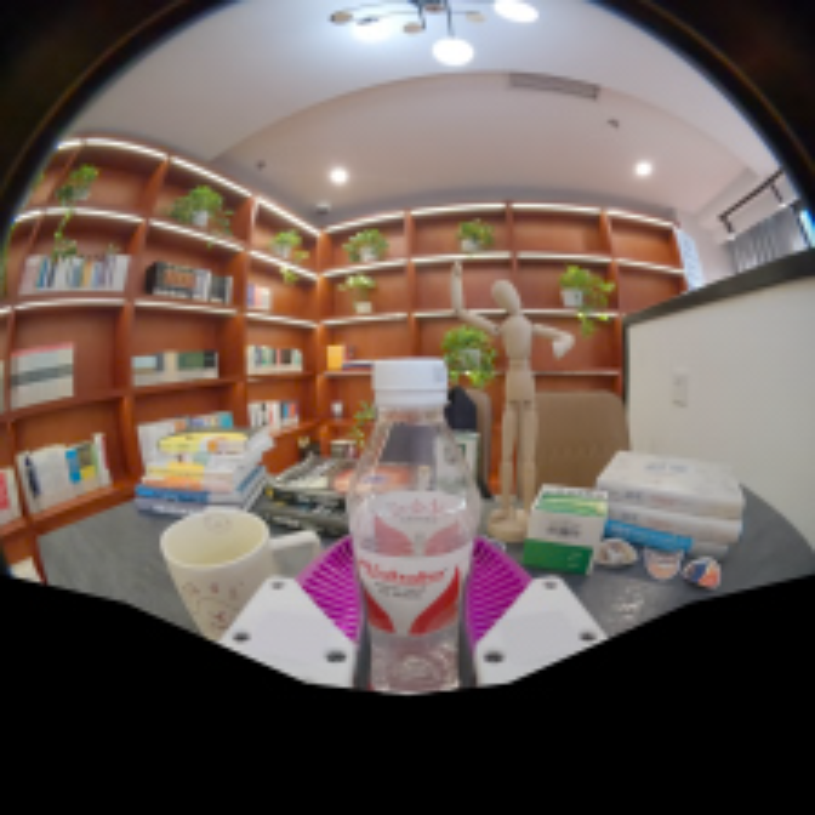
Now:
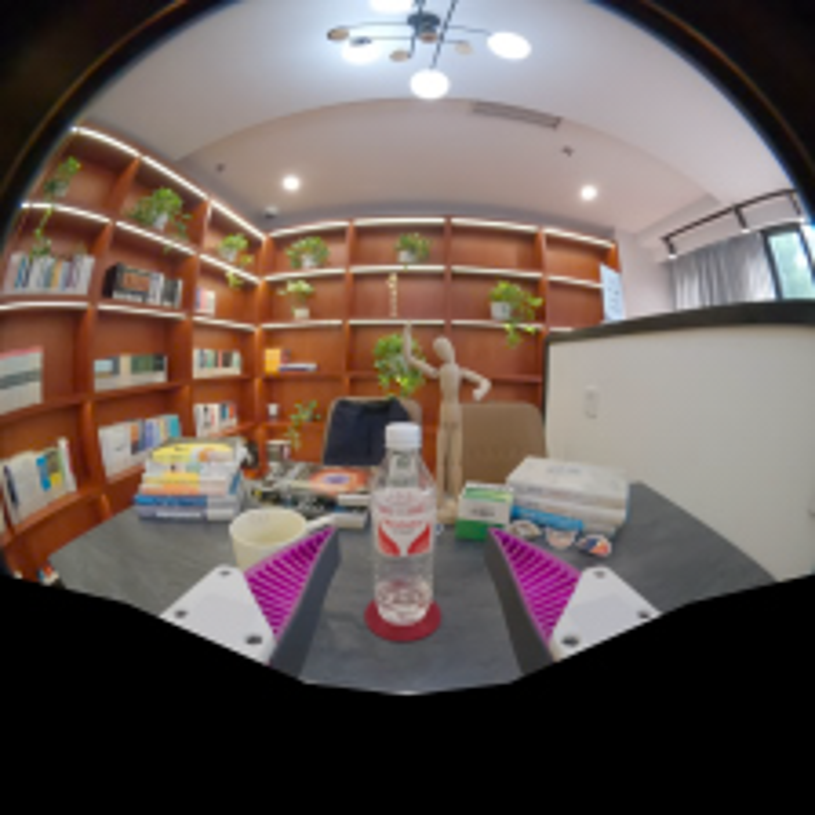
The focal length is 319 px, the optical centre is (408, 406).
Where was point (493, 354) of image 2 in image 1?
hidden
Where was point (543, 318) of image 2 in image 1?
[616, 305]
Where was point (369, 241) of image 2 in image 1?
[429, 232]
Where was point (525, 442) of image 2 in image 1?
[608, 437]
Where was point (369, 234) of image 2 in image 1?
[428, 224]
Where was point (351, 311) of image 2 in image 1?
[415, 303]
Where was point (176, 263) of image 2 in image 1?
[223, 260]
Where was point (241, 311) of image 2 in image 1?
[301, 308]
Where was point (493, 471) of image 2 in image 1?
[574, 472]
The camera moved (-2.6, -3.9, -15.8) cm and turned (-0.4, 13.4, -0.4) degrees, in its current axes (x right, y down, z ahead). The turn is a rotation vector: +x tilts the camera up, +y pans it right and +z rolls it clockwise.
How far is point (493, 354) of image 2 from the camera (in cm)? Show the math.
Match in image 1: hidden, so can't triangulate
Estimated depth: about 248.6 cm
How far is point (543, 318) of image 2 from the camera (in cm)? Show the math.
Match in image 1: (616, 305)
Lens distortion: too large to triangulate
Estimated depth: about 231.0 cm
